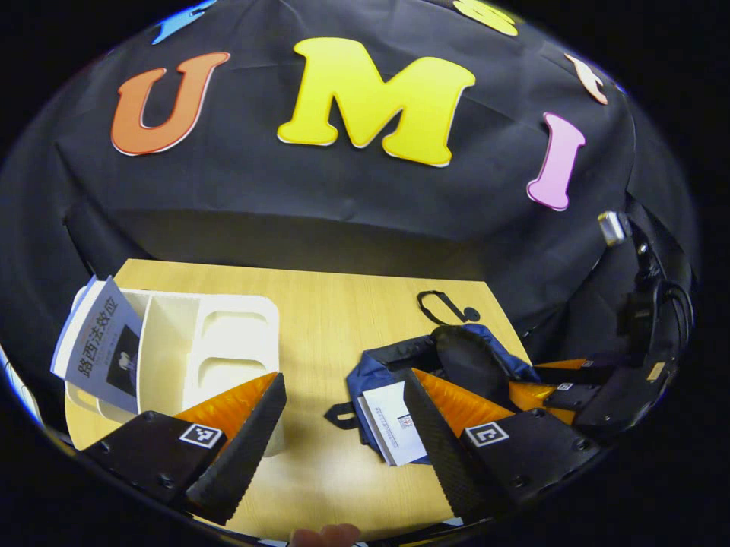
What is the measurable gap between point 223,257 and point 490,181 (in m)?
0.659

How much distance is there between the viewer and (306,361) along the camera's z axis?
1.315ft

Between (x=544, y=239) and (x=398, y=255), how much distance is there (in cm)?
45.2

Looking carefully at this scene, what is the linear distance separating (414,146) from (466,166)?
4.81 inches

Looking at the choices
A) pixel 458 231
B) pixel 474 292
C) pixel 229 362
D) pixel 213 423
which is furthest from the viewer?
pixel 474 292

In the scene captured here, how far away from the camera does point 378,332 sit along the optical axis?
491 mm

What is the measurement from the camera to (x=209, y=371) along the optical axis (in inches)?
8.00

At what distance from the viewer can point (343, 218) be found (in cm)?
48.9

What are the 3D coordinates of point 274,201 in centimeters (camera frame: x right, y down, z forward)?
(-18.0, -16.4, 43.9)

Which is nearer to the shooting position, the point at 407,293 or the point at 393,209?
the point at 393,209

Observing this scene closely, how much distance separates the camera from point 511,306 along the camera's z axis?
2.258ft

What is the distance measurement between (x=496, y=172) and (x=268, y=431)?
1.898 feet

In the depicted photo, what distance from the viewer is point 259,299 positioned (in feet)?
0.888

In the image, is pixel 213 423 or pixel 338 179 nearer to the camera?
pixel 213 423

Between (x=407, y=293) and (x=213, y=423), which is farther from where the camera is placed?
(x=407, y=293)

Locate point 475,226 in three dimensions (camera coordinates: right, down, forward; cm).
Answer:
(26.6, -12.7, 52.7)

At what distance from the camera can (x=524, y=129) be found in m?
0.339

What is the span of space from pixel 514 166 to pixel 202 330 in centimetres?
64.9

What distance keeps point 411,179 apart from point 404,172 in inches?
0.81

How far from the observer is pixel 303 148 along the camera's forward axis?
36.7cm

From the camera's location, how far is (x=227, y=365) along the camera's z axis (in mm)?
217

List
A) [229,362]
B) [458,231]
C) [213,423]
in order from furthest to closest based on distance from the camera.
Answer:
[458,231]
[229,362]
[213,423]

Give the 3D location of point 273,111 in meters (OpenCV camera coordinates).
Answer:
(-0.152, -0.322, 0.305)
